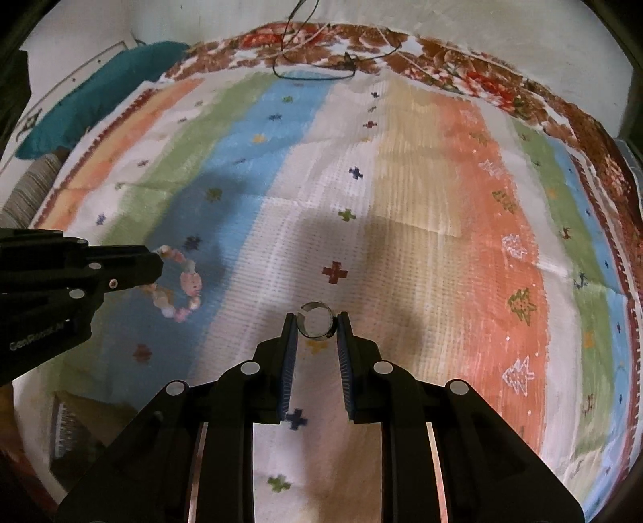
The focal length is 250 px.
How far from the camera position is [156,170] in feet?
0.913

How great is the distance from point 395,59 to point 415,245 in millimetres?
551

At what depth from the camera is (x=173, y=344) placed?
17.1 cm

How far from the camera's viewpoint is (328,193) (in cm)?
23.8

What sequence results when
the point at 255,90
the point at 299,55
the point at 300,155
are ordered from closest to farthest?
the point at 300,155 < the point at 255,90 < the point at 299,55

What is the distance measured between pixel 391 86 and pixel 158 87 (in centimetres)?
67.2

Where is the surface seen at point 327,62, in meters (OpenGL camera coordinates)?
(0.017, 0.483, -0.454)

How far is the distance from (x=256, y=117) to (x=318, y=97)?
0.366ft

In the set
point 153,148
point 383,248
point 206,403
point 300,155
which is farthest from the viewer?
point 153,148

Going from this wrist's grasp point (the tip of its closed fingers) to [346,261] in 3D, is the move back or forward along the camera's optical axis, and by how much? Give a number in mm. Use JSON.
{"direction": "forward", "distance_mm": 74}

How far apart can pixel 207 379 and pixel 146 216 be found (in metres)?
0.205

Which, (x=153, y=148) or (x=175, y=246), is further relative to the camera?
(x=153, y=148)

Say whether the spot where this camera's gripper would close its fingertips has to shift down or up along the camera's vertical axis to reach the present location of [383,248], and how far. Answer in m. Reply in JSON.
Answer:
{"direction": "up", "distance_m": 0.049}

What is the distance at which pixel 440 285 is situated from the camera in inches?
7.50

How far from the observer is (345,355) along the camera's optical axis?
0.090 m

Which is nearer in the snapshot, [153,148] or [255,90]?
[153,148]

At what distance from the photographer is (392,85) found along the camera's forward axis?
0.373m

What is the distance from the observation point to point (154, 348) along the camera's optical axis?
168mm

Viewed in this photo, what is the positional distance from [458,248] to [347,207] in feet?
0.372

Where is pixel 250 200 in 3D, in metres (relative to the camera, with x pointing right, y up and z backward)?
(-0.071, 0.064, -0.238)

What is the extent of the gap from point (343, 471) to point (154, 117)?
638mm

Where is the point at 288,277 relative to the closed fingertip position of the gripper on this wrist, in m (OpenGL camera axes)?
(-0.027, 0.025, -0.068)

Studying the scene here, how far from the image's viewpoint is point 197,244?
21.7 centimetres

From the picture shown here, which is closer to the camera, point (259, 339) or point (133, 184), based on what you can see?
point (259, 339)

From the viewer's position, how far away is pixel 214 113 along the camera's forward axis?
34.4cm

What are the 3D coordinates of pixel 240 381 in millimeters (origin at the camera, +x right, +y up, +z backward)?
(-26, -38, -70)

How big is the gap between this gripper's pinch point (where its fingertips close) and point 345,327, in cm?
2.7
